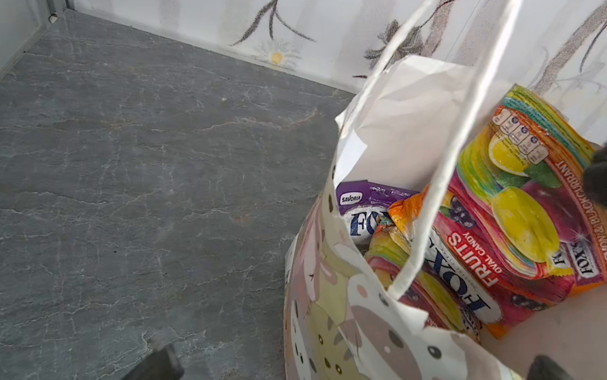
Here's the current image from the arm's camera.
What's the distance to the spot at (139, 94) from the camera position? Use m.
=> Somewhere near 0.474 m.
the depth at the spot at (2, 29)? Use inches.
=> Its depth is about 18.8 in.
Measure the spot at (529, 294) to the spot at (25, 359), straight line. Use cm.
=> ~36.7 cm
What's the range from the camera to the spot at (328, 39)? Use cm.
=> Approximately 57.6 cm.
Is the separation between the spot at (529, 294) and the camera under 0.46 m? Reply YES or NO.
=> YES
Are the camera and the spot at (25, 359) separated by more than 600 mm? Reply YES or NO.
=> NO
